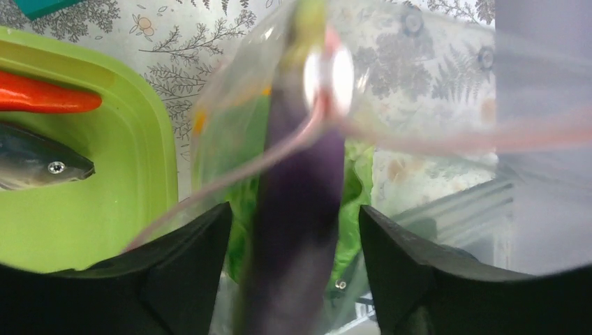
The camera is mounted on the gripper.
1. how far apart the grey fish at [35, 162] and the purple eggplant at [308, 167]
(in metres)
0.217 meters
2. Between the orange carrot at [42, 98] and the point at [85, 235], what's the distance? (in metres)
0.124 meters
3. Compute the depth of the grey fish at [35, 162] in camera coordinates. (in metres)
0.220 meters
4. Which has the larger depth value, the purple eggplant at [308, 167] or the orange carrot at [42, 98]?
the orange carrot
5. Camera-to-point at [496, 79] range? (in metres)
0.505 meters
